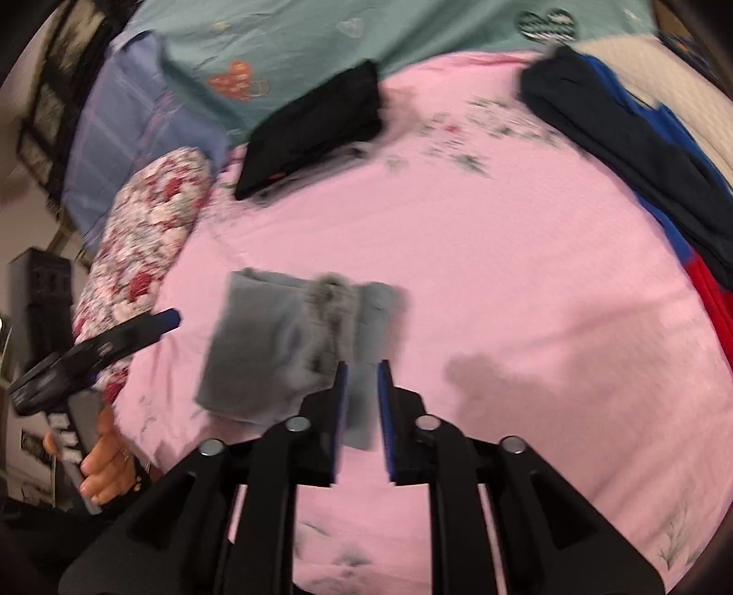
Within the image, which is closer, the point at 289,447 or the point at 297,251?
the point at 289,447

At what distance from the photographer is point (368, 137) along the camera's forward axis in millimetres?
357

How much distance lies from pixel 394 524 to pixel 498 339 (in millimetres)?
150

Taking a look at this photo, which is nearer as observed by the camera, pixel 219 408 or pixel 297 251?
pixel 219 408

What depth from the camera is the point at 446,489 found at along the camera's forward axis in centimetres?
5.2

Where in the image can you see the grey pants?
(298, 339)

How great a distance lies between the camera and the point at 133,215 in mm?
576

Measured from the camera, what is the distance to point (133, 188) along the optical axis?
2.043ft

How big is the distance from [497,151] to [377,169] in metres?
0.169

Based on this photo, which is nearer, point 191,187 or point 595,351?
point 595,351

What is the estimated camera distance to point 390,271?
273 mm

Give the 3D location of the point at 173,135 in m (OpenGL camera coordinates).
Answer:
(-0.593, 0.513, -0.625)

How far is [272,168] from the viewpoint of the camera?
0.376 meters

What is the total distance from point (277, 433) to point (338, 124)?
0.369 m

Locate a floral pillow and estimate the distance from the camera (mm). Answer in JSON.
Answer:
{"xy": [142, 247], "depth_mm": 536}

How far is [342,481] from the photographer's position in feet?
0.572

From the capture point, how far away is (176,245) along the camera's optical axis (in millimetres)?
595

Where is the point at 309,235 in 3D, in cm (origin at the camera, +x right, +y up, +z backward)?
(-7.2, 8.6, -37.0)

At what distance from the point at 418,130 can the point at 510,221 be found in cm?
23.3
